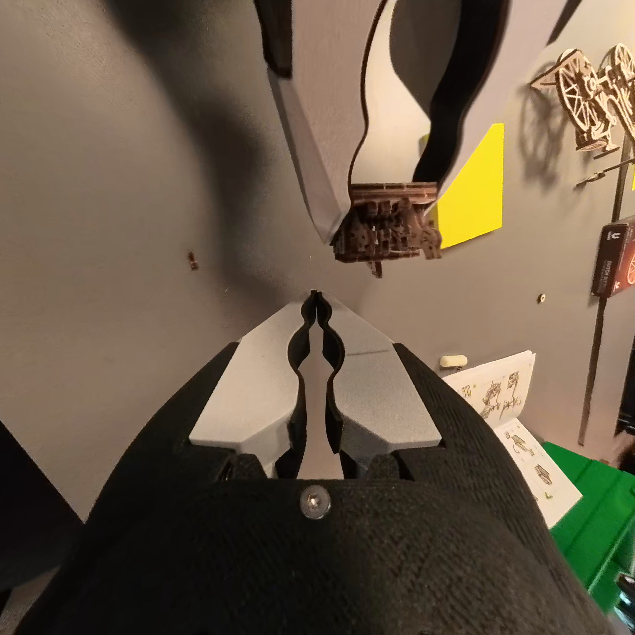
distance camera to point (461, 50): 80 millimeters
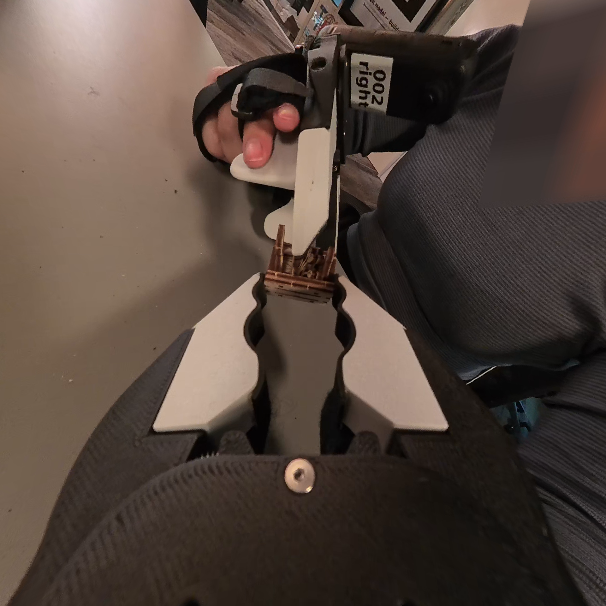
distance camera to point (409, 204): 307 millimeters
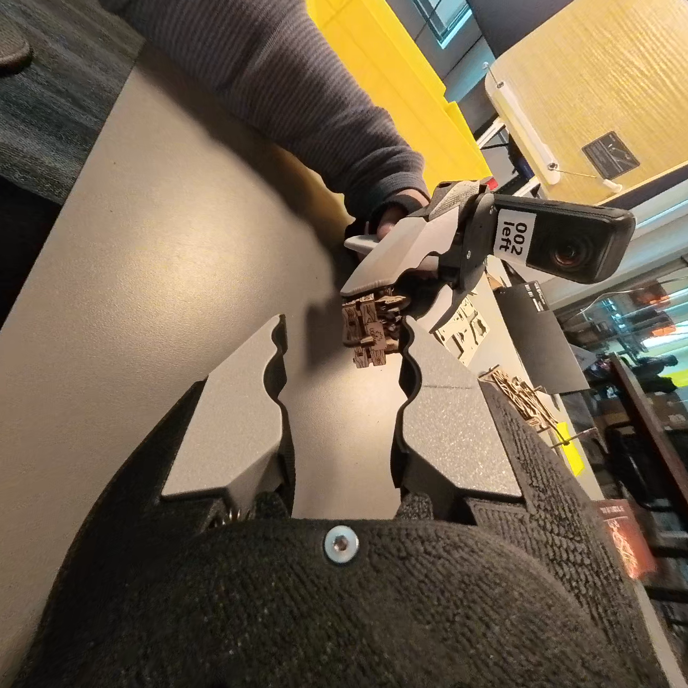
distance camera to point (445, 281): 205 millimeters
